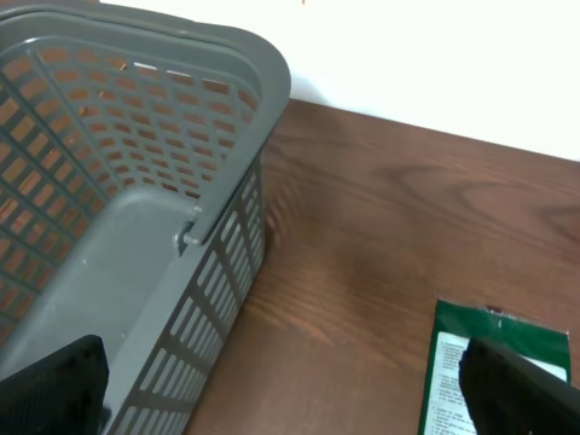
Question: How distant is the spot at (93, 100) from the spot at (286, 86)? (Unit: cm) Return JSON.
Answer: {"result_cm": 25.1}

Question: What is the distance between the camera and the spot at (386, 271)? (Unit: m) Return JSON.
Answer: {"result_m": 0.487}

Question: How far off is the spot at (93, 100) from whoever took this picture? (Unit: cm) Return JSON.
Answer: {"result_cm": 40.3}

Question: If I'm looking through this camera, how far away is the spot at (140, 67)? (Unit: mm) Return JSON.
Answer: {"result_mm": 359}

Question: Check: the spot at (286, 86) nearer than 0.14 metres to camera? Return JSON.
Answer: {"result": false}

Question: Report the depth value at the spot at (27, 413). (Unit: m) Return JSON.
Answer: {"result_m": 0.067}

